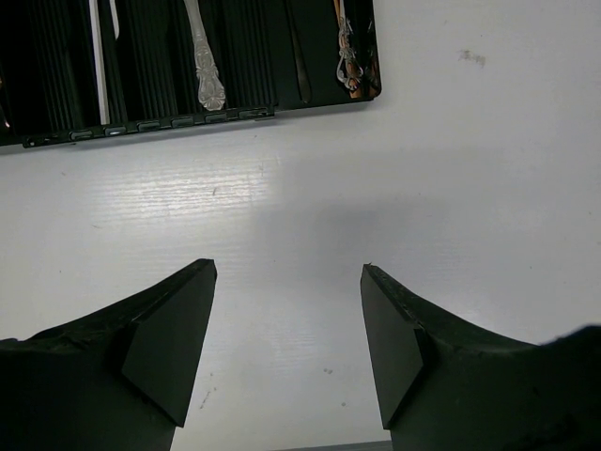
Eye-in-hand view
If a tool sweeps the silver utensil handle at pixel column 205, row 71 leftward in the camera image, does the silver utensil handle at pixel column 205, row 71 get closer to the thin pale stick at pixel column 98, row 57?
yes
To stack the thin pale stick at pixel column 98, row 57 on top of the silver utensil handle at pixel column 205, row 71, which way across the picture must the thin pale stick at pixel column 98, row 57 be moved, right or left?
right
